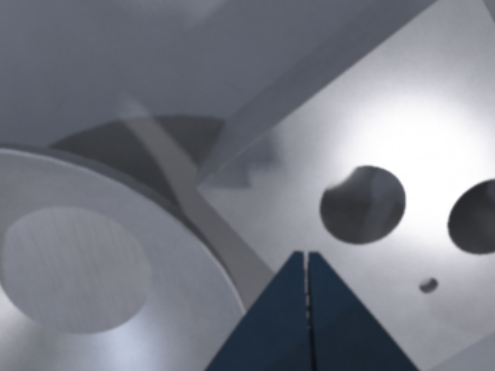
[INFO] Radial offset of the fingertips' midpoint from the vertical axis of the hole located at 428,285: 6.8 cm
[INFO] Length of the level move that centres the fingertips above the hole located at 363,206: 2.7 cm
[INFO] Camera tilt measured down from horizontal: 67°
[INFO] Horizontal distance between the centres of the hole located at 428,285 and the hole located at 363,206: 4.8 cm
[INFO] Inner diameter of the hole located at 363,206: 3.4 cm
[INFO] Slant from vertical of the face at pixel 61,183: 49°
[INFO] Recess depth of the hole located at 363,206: 3.0 cm
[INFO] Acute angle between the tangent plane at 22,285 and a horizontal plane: 0°
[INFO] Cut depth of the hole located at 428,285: 0.4 cm
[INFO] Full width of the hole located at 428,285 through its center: 0.8 cm
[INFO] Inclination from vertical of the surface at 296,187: 90°
